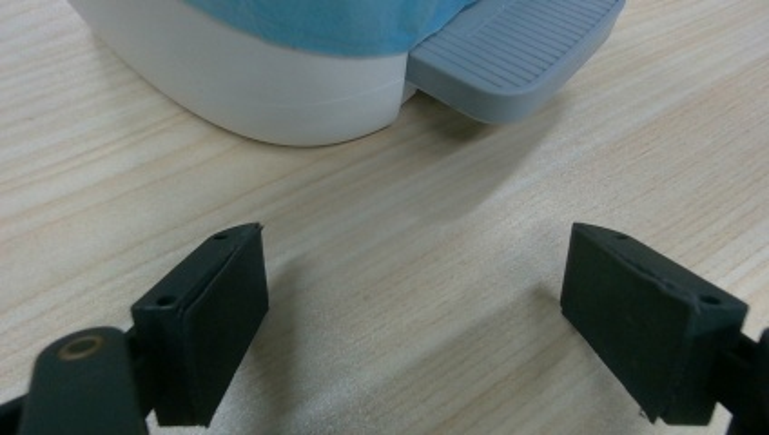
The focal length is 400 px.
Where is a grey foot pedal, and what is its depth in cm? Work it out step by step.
Position in the image: (492, 66)
Edge pixels: (408, 61), (583, 61)
Apparent size = 583 - 408 = 175 px
True size ~ 5.2 cm
Depth = focal length * true size / apparent size = 400 * 5.2 / 175 = 11.9 cm
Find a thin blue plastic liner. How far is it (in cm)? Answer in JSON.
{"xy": [345, 28], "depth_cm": 9.6}
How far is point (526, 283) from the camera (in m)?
0.113
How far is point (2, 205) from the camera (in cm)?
12.0
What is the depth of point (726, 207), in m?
0.128
